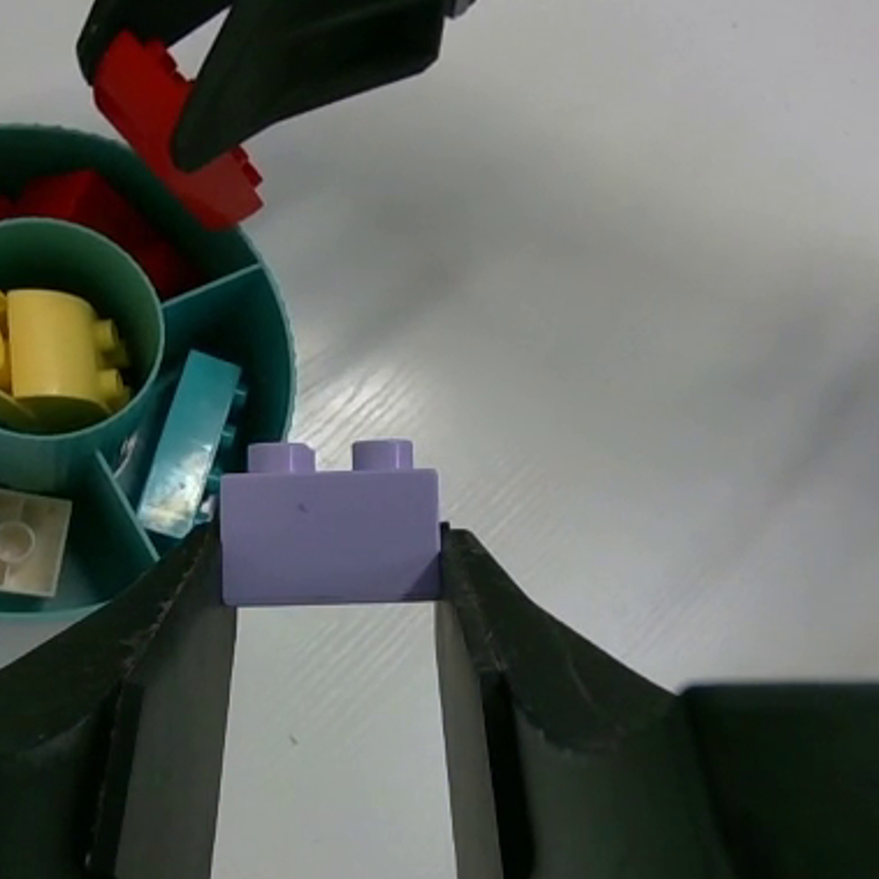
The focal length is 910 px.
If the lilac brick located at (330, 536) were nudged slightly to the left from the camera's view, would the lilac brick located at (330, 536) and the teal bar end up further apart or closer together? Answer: closer together
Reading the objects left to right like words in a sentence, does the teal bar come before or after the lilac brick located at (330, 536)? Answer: before
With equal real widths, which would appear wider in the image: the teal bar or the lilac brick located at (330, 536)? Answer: the lilac brick
